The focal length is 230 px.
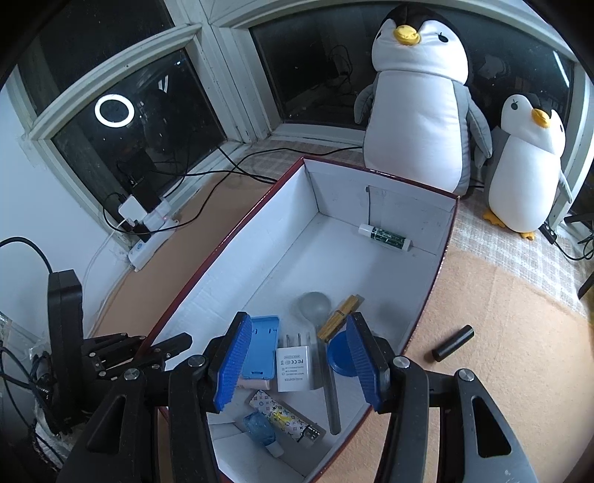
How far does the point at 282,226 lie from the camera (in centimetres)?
29.1

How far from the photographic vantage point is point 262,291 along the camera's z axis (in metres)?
0.296

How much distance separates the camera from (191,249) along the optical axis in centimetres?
38.1

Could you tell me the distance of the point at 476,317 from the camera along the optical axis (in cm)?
20.4

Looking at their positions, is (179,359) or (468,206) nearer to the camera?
(179,359)

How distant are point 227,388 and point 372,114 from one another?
14.15 inches

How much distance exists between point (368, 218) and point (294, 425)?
264mm

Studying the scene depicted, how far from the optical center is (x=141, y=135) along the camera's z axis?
37.1cm

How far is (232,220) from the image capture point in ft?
1.287

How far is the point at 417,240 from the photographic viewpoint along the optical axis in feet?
0.867

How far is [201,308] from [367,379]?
198mm

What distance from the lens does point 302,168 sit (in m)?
0.272

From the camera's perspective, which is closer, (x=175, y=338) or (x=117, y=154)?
(x=175, y=338)

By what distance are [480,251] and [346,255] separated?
201 millimetres

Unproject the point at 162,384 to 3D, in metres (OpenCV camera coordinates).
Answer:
(-0.051, 0.047, 0.065)

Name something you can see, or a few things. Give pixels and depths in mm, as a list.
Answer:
- patterned lighter (286, 418): 192 mm
- white charger (293, 367): 210 mm
- blue lid (340, 356): 216 mm
- wooden clothespin (340, 316): 240 mm
- green tube (386, 234): 280 mm
- blue phone stand (259, 345): 240 mm

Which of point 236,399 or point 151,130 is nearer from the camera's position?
point 236,399

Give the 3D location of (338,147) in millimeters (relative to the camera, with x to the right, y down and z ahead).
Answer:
(86, -239, 450)
